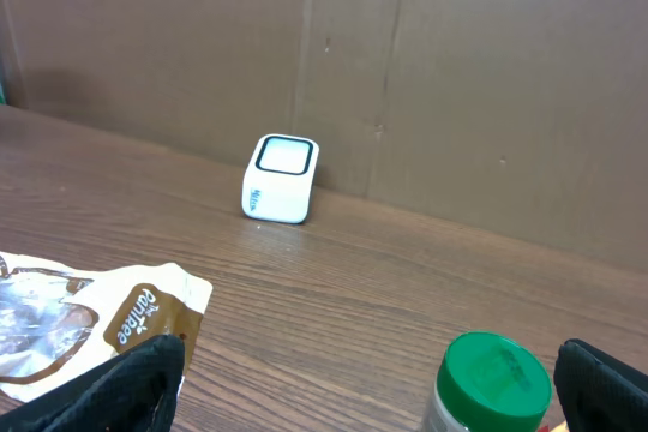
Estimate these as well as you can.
Is it a move to the right to line the TCP up with the jar at [490, 397]? Answer: Yes.
how far is the jar at [490, 397] in front of gripper along the direction its pointing
Give it in cm. Roughly is fine. Answer: 8
tool tip to the tan snack bag at [71, 316], distance please
Give it in cm. Roughly is fine. Answer: 30
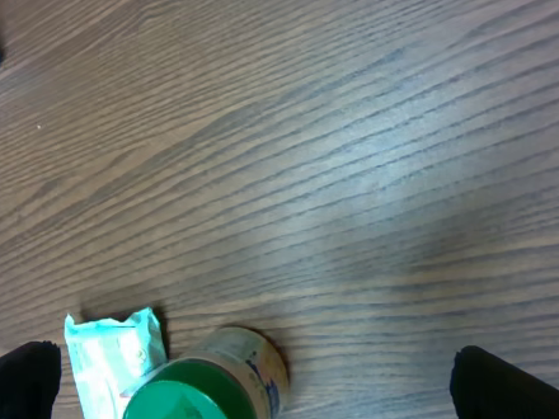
Is it a move to the right to line the TCP up with the pale green wipes pack at [114, 348]? Answer: No.
how far is the green-lidded jar at [211, 401] in front of gripper along the direction its pointing
Give it in cm. Roughly is fine. Answer: 6
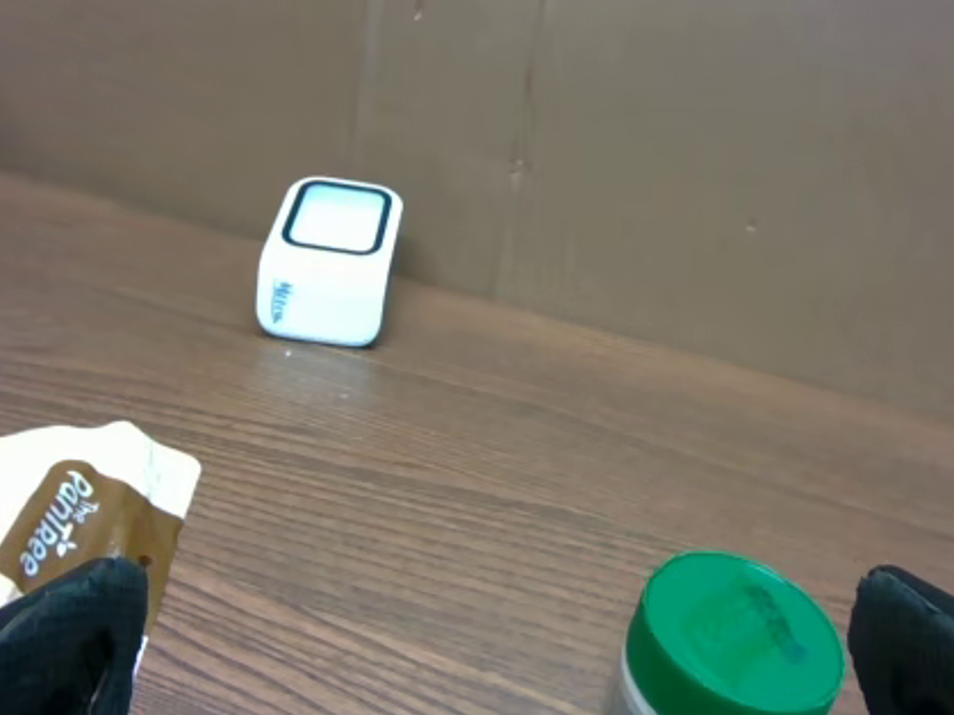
Is it a move to the right to line the TCP up with the jar at [732, 666]? Answer: Yes.
how far is the jar at [732, 666] in front of gripper along the direction its pointing
Give it in cm. Roughly is fine. Answer: 8
